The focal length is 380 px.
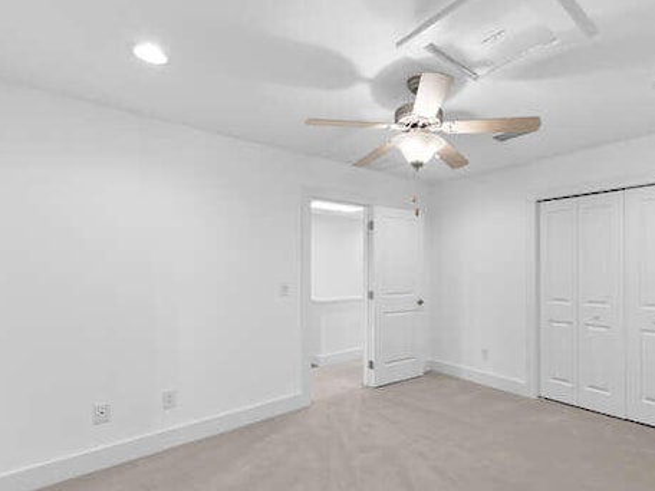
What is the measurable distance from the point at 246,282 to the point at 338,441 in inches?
60.2

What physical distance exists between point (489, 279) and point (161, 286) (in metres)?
3.27

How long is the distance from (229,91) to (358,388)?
320 centimetres

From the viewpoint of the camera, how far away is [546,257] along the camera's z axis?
11.9ft

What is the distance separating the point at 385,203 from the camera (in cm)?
440

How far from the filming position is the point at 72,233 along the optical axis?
2723 mm

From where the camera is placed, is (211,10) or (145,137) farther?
(145,137)

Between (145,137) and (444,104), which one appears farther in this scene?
(145,137)

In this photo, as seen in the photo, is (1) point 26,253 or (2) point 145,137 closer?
(1) point 26,253

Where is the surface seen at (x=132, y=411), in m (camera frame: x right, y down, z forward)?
(-1.35, 1.19, 2.83)

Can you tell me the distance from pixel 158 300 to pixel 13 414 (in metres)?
1.00

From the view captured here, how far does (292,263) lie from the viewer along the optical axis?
3672mm

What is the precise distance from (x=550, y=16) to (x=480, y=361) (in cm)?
363

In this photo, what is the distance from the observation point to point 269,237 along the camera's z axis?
356 centimetres

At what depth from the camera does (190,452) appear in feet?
9.27

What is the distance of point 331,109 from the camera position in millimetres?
2714

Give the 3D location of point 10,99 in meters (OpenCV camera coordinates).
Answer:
(-1.85, -0.85, 2.60)

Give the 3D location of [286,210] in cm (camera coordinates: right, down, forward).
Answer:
(-35, -32, 366)

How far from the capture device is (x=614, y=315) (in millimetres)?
3053

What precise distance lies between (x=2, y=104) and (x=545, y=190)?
423 cm

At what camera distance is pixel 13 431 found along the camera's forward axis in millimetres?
2449

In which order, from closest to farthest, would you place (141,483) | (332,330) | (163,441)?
1. (141,483)
2. (163,441)
3. (332,330)

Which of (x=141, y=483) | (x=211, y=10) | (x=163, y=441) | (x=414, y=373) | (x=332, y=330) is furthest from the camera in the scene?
(x=332, y=330)
